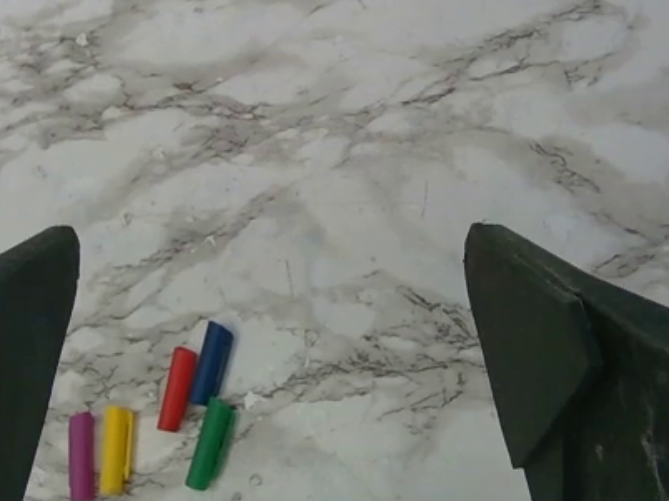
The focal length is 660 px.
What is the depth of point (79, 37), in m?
0.471
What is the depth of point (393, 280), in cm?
33.6
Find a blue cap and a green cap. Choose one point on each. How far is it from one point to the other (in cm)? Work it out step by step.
Blue cap: at (215, 353), depth: about 33.6 cm
Green cap: at (218, 420), depth: about 32.0 cm
Difference across the image: about 2.9 cm
Depth difference = 33.6 - 32.0 = 1.6 cm
Total distance = sqrt(difference across the image^2 + depth difference^2) = sqrt(2.9^2 + 1.6^2) = 3.3 cm
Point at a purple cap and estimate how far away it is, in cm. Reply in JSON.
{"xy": [82, 423], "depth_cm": 34.1}
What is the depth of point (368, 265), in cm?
34.3
